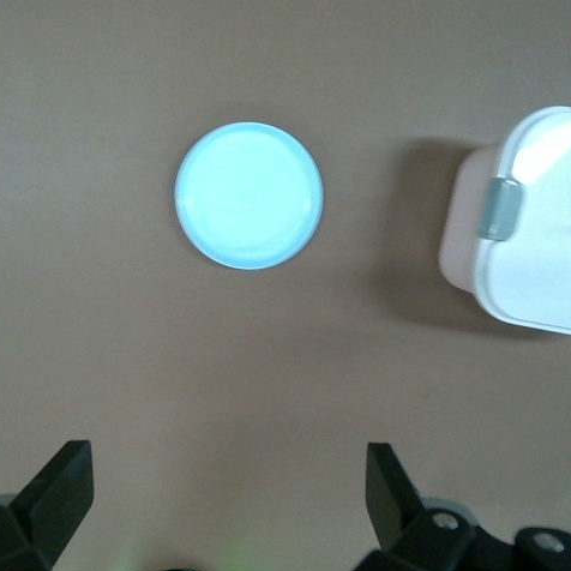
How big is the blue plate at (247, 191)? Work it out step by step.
Real size ≈ 18.6 cm
Edges: (248, 122), (248, 269)
Size in the image = 269 - 122 = 147 px
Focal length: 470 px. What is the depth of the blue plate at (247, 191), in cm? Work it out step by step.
Distance = focal length · real size / size in the image = 470 · 18.6 / 147 = 59.5 cm
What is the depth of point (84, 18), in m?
0.559
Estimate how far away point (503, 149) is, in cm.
49.1
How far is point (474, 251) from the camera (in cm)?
52.9
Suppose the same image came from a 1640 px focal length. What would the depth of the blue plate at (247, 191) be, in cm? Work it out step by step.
Distance = focal length · real size / size in the image = 1640 · 18.6 / 147 = 207.5 cm
